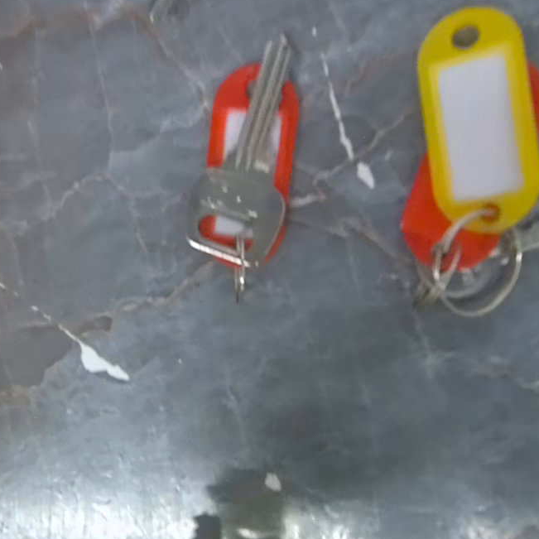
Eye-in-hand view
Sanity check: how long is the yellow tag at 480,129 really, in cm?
5.0
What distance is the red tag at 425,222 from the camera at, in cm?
13.3
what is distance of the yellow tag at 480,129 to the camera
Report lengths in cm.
12.6
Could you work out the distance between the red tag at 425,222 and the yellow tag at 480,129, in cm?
2.3
